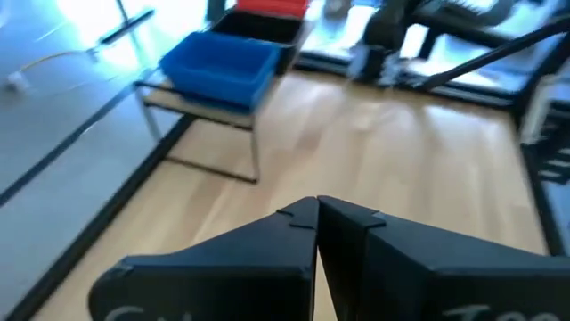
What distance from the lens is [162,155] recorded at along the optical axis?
0.592 m

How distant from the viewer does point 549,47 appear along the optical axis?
635mm

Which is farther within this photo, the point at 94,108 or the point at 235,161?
the point at 94,108

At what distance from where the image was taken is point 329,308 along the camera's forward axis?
414mm

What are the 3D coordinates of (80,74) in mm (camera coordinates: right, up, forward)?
(-1522, 654, 2099)

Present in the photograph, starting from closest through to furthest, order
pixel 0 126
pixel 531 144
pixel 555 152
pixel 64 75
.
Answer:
pixel 531 144, pixel 555 152, pixel 0 126, pixel 64 75

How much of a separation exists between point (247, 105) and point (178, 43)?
0.518 feet

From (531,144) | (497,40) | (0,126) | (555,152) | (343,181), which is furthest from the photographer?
(0,126)

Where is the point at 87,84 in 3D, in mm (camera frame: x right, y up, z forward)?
(-1415, 561, 2023)

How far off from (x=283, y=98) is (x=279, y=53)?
0.841 feet

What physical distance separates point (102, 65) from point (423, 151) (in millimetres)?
2414

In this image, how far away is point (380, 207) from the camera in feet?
1.753

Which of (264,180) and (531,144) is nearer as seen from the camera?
(264,180)

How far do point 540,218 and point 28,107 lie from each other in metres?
2.522

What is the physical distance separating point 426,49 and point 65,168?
5.913 feet

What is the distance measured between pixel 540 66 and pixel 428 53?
1.282 ft

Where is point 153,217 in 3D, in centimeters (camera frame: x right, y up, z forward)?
(-23.2, -9.3, 49.8)

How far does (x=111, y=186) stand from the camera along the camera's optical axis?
146.7 centimetres

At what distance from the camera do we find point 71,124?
1737 millimetres

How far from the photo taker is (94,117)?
178.8 cm

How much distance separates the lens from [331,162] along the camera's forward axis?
604 millimetres

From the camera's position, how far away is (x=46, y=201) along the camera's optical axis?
1.385 meters

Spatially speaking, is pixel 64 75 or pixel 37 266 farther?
pixel 64 75
